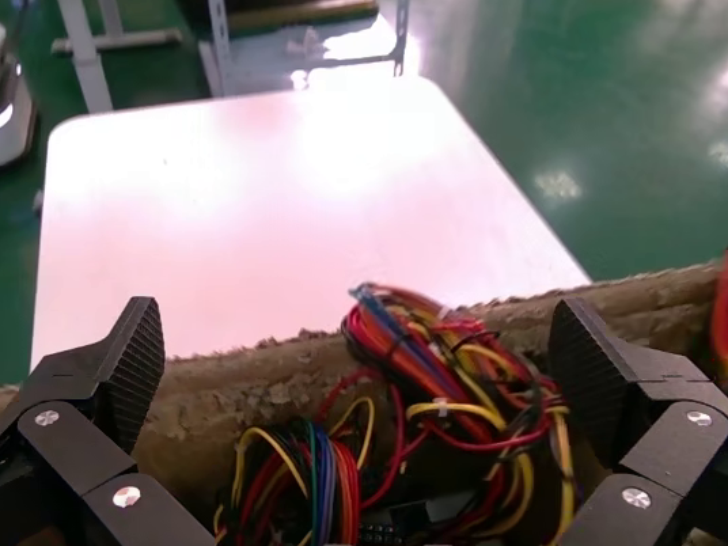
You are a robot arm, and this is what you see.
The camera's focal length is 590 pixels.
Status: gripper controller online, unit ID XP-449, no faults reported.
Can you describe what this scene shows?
A two-fingered black gripper is held over an open cardboard box with bundles of colourful wires in it. Behind the box is a pale table standing on a shiny green floor, with some metal frames further back.

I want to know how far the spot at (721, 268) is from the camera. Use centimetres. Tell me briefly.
Around 28.4 centimeters.

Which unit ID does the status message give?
The unit ID is XP-449.

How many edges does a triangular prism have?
Nine edges

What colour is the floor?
The floor is green.

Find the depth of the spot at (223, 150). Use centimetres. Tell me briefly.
About 79.5 centimeters from the camera.

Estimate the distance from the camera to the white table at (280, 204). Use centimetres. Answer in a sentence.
The white table at (280, 204) sits about 72.1 centimeters away.

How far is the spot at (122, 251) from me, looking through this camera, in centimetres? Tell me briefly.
Roughly 65.7 centimeters from the viewpoint.

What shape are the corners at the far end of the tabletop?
The far corners of the tabletop are rounded.

